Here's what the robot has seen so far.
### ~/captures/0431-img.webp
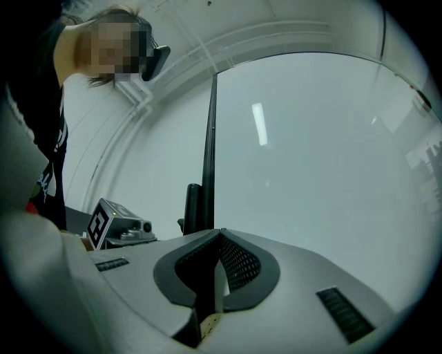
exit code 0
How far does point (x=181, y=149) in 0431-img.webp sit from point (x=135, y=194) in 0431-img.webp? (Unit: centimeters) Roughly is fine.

roughly 69 cm

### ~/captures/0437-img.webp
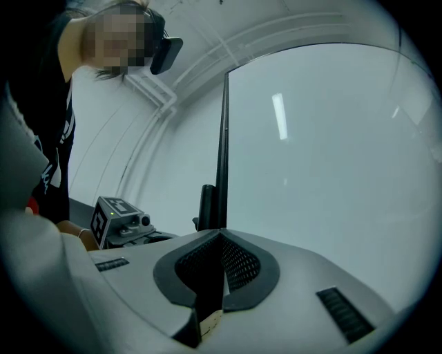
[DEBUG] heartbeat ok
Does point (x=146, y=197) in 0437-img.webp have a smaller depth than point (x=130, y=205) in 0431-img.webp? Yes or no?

no

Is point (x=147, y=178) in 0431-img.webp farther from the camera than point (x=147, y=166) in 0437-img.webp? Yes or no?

no

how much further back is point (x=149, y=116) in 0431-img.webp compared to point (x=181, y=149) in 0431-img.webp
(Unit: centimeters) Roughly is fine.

roughly 69 cm

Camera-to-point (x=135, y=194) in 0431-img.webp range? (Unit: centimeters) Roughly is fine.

roughly 87 cm

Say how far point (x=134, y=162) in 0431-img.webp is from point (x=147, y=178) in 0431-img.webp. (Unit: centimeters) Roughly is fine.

roughly 60 cm

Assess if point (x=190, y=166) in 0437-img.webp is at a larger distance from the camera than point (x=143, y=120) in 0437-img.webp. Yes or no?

no

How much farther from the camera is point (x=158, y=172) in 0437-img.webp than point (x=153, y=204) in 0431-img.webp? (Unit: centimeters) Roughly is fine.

57 cm

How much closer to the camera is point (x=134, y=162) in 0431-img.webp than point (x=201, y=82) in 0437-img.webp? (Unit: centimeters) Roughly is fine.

24 cm

